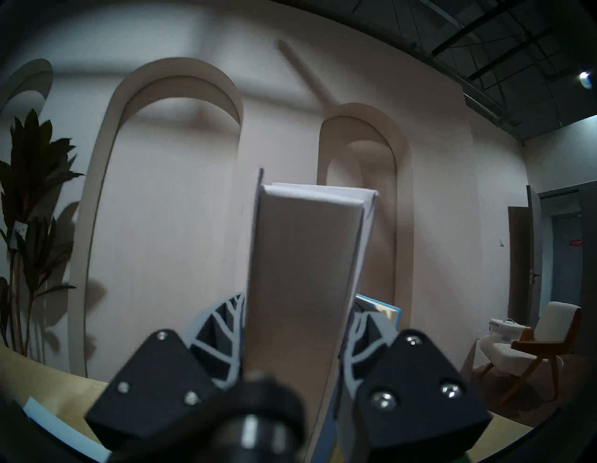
Depth order question: does the point at (149,107) come after the point at (404,280) going away from the camera? True or false? false
Please tell me the depth of the point at (314,146) as seen from the camera. 143 centimetres
Taking 230 centimetres as the threshold, is the point at (137,169) beyond it from the camera? True or false? false
At what distance from the camera does the point at (130,146) appear? 128 centimetres
What's the depth to the point at (205,252)? 135 centimetres
